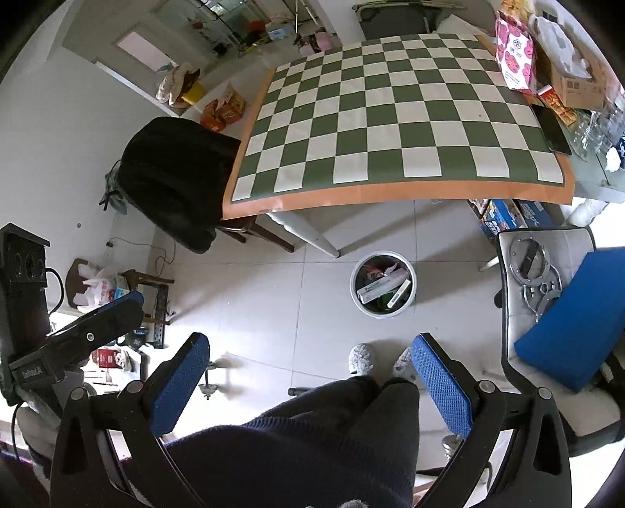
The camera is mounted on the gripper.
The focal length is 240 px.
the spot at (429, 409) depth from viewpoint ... 34.2 inches
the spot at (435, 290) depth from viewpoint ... 39.4 inches
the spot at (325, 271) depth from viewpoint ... 49.8 inches
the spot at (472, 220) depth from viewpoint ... 38.5 inches
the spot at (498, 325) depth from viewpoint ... 32.4 inches
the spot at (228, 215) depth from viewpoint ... 25.1 inches
